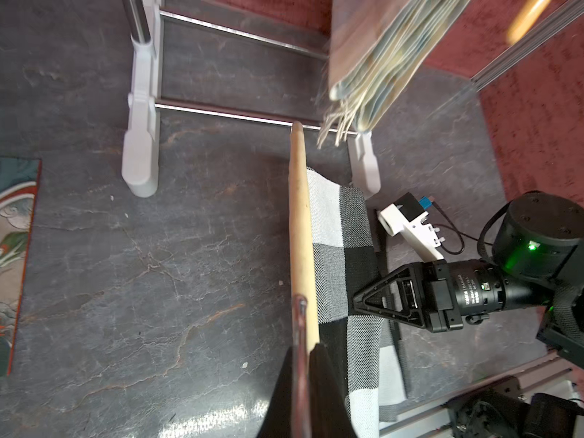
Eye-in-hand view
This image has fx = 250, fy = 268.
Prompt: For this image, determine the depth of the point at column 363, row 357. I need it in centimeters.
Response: 30

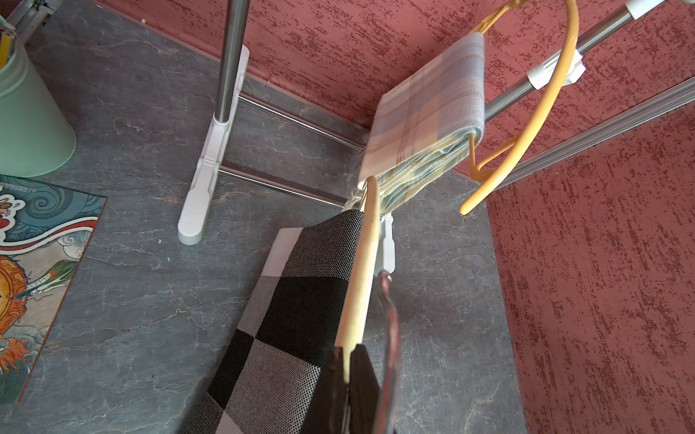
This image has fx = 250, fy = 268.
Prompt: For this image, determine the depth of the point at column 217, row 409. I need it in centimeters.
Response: 29

